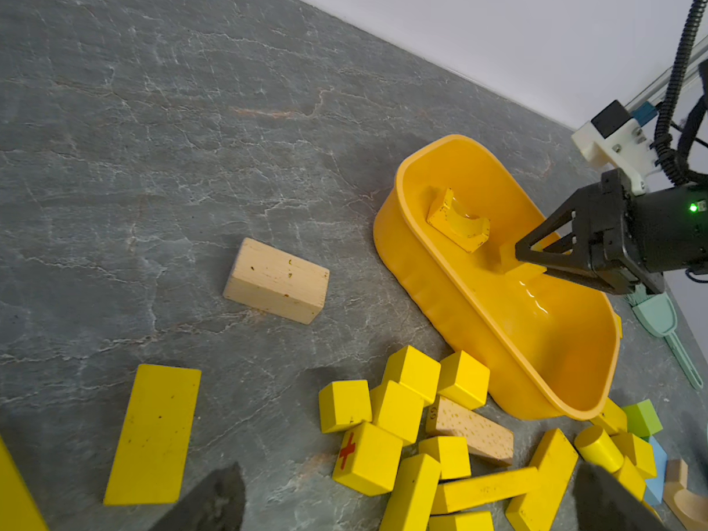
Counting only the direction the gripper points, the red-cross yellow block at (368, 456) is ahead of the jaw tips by 0.097 m.
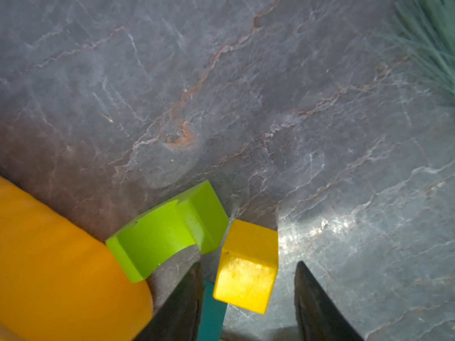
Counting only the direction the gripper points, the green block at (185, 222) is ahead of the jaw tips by 0.010 m.
